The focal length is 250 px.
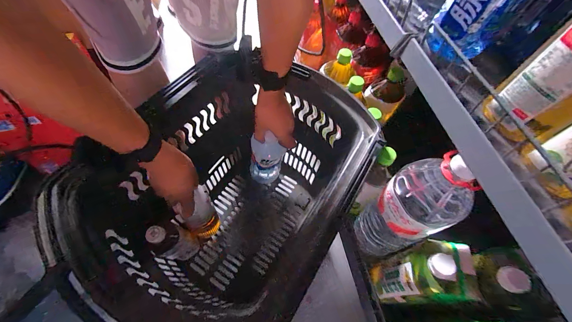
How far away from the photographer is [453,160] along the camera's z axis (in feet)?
0.988

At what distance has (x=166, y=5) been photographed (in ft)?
1.866

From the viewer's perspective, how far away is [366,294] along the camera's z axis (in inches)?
20.40

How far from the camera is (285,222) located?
0.710 m

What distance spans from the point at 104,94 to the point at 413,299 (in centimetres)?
49.2

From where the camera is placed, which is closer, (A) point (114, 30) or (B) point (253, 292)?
(A) point (114, 30)

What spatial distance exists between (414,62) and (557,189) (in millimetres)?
214

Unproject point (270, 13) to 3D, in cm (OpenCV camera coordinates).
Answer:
(-1.9, -18.7, 31.7)

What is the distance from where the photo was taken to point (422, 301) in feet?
1.231

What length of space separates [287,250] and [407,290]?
34.5cm

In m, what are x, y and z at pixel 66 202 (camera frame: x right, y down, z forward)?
(-0.299, 0.056, 0.342)

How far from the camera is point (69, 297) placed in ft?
0.944

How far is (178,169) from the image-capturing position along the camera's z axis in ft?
1.305

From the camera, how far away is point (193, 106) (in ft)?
1.651

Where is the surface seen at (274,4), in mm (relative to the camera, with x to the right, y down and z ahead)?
(-13, -187, 301)

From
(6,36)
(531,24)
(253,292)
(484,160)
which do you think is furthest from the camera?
(253,292)

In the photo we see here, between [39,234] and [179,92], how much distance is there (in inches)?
11.18

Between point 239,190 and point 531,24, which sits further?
point 239,190

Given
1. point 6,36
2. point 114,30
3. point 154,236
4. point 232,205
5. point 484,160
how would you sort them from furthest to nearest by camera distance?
1. point 232,205
2. point 154,236
3. point 114,30
4. point 484,160
5. point 6,36

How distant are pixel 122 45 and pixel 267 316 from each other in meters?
0.619

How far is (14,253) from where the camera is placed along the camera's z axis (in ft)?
2.055

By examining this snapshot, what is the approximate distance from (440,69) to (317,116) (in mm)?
275

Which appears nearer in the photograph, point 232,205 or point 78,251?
point 78,251
